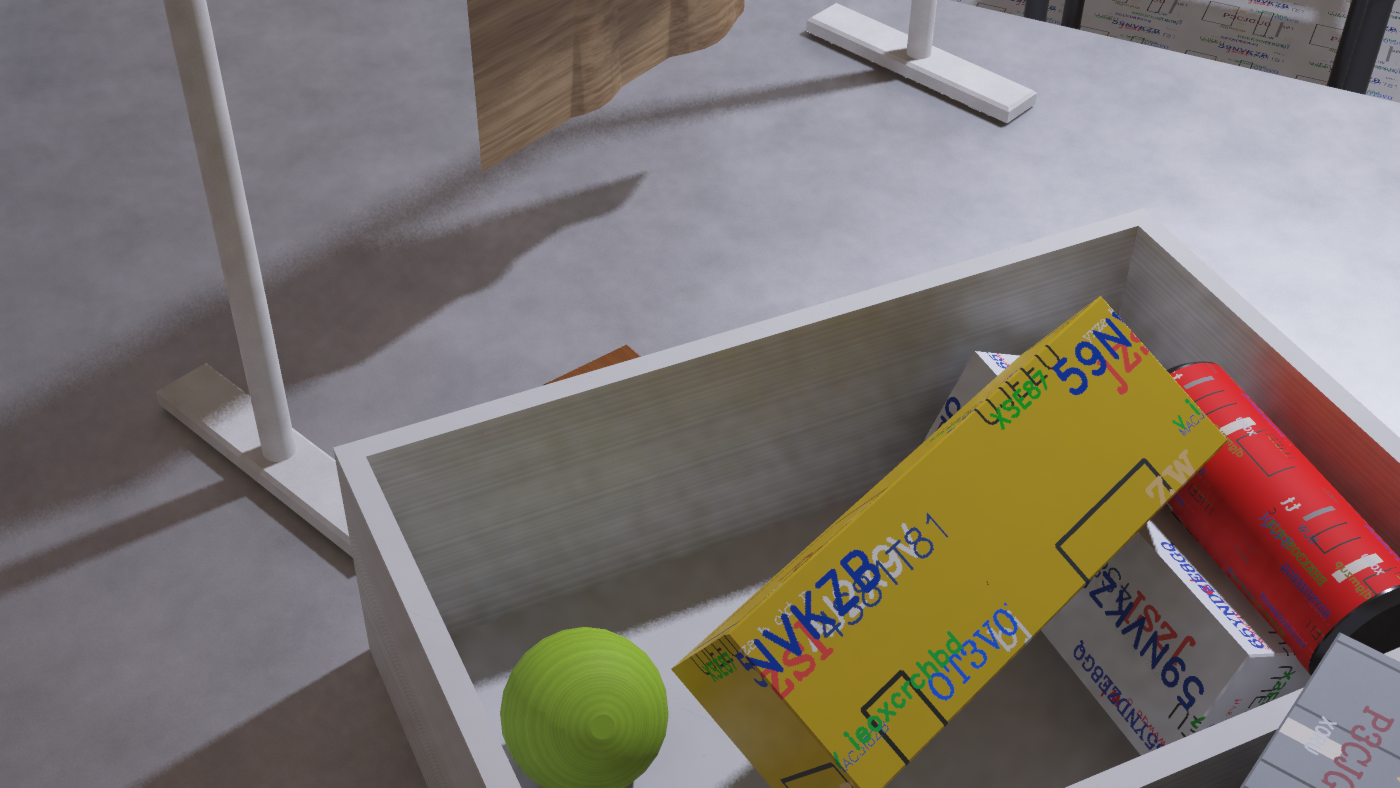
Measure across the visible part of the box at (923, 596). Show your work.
Real size ~ 21.1 cm
Opposite edges: (746, 756), (1170, 375)
Apparent size = sqrt((1170 - 746)**2 + (756 - 375)**2) = 570 px
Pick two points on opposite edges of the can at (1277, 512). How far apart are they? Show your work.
Real size ~ 5.2 cm
Opposite edges: (1217, 563), (1322, 475)
Apparent size = sqrt((1322 - 1217)**2 + (563 - 475)**2) = 137 px
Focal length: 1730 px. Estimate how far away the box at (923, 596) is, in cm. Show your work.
Depth = focal length * real size / apparent size = 1730 * 21.1 / 570 = 64.0 cm
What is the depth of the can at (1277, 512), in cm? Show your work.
Depth = focal length * real size / apparent size = 1730 * 5.2 / 137 = 65.7 cm
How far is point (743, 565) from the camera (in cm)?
78.2
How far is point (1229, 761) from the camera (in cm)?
57.1
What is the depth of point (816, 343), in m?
0.735
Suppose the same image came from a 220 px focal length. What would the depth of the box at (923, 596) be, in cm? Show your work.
Depth = focal length * real size / apparent size = 220 * 21.1 / 570 = 8.1 cm
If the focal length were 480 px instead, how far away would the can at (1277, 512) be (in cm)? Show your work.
Depth = focal length * real size / apparent size = 480 * 5.2 / 137 = 18.2 cm
